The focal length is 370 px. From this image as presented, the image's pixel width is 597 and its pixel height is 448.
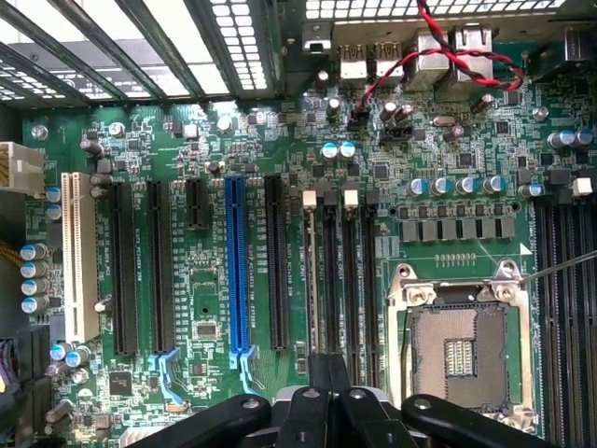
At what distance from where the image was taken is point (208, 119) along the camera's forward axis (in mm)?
199

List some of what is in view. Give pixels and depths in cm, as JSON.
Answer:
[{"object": "open CPU socket", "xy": [462, 355], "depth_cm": 19.5}, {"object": "ram", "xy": [311, 281], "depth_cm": 19.5}]

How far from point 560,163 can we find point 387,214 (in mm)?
98

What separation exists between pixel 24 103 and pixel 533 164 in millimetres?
271

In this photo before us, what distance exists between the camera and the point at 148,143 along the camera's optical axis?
19.8cm

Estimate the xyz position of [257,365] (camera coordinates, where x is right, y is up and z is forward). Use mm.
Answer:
(-21, -74, 197)

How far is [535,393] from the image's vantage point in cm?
19.5

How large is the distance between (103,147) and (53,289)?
81 mm

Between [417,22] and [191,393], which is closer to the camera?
[417,22]

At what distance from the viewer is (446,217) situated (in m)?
0.20

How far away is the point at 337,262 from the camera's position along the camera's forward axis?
0.20 meters

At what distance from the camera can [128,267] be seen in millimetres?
193

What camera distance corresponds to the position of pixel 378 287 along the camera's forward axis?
196 mm

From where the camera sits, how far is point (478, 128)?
19.7cm

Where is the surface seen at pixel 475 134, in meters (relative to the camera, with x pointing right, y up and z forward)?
(0.096, 0.051, 0.198)

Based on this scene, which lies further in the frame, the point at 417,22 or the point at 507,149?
the point at 507,149

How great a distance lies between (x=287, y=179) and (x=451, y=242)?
9.4 cm

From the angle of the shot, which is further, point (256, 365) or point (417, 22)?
point (256, 365)
